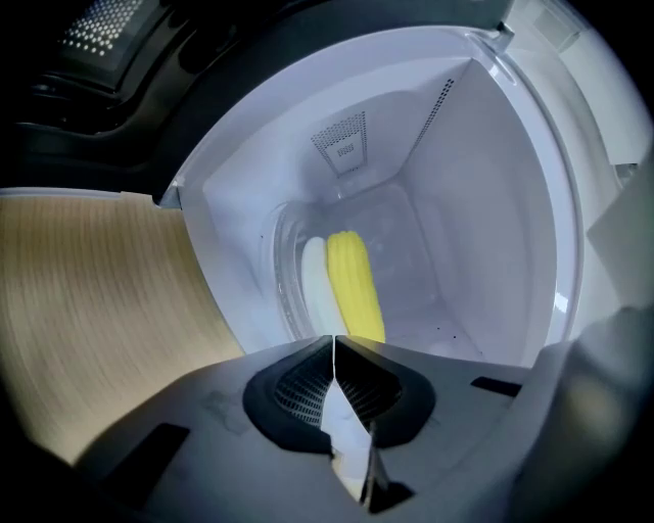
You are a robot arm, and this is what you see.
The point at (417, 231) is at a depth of 26.5 cm.
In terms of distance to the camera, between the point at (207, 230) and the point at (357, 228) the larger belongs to the point at (357, 228).
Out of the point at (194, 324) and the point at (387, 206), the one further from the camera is the point at (387, 206).
